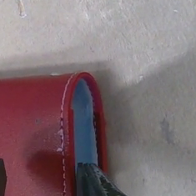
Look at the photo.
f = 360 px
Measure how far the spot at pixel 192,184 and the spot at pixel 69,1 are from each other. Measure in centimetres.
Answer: Approximately 9.5 cm
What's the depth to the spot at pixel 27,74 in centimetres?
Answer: Approximately 18.6 cm
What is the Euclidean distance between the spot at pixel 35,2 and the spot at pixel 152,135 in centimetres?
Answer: Approximately 8.4 cm
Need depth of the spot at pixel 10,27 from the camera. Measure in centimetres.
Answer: Approximately 18.5 cm
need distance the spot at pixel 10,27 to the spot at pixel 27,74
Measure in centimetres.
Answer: Approximately 2.6 cm
